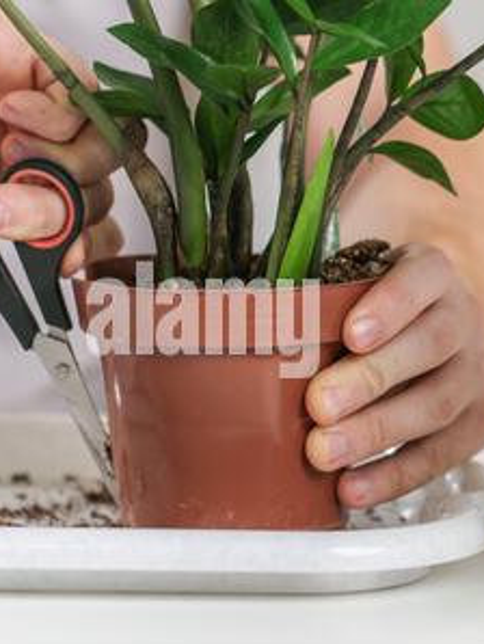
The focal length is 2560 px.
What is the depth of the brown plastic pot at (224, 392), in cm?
100.0
